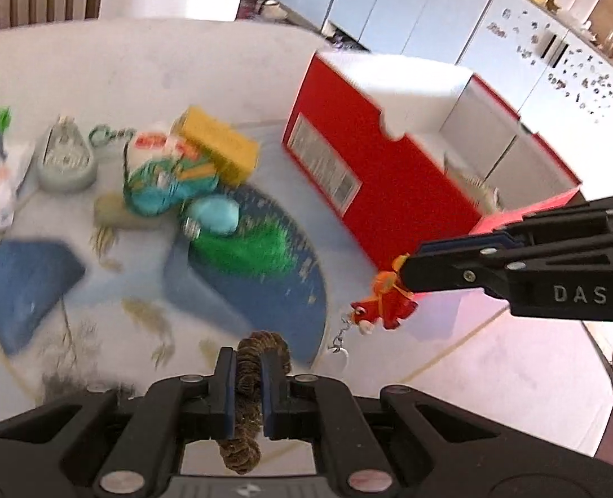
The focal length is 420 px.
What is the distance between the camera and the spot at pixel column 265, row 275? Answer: 12 inches
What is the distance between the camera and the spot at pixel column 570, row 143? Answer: 62 inches
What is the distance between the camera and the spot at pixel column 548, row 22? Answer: 57 inches
